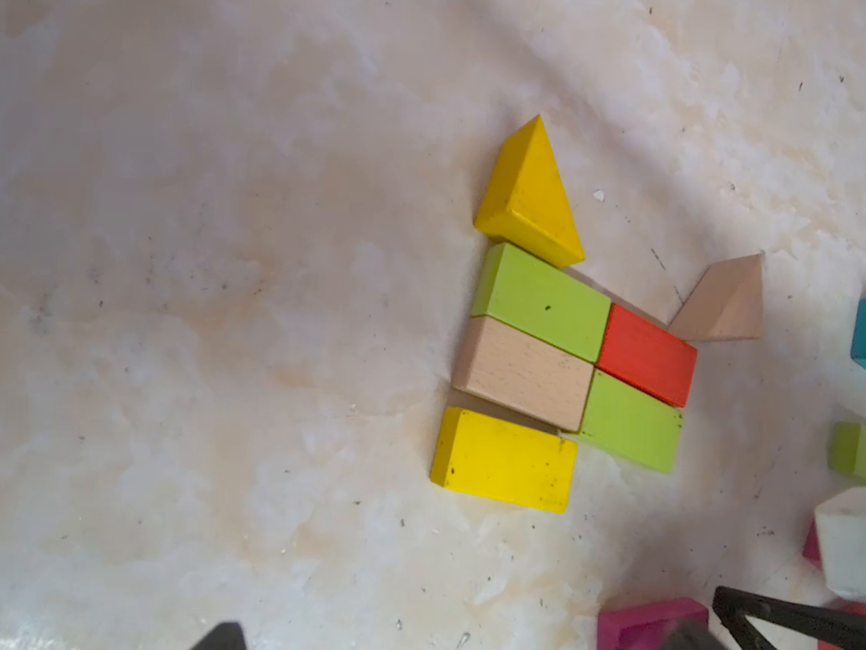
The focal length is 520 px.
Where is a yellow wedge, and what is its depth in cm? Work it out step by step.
Location: (531, 194)
Edges: (475, 216), (564, 188)
Apparent size = sqrt((564 - 475)**2 + (216 - 188)**2) = 93 px
Actual size ~ 3.7 cm
Depth = focal length * actual size / apparent size = 520 * 3.7 / 93 = 20.7 cm
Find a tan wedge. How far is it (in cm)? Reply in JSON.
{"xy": [725, 302], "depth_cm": 25.3}
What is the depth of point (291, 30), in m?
0.19
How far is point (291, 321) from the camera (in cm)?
19.0
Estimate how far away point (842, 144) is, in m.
0.35
